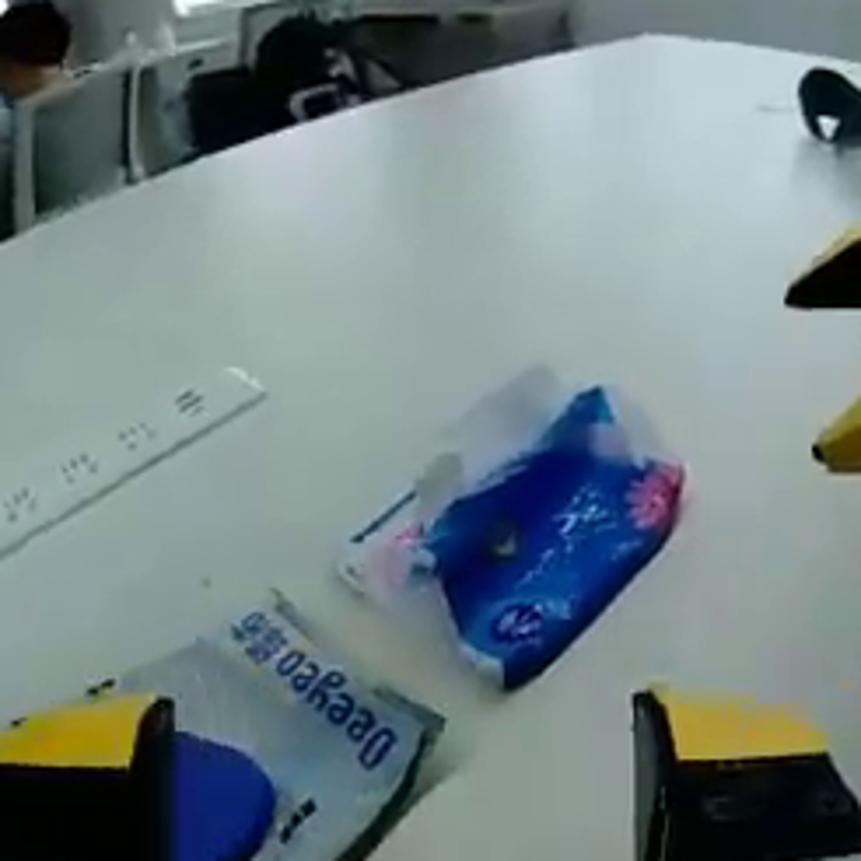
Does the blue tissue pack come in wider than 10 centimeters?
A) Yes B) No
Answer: B)
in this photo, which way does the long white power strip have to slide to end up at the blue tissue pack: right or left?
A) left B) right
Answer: B)
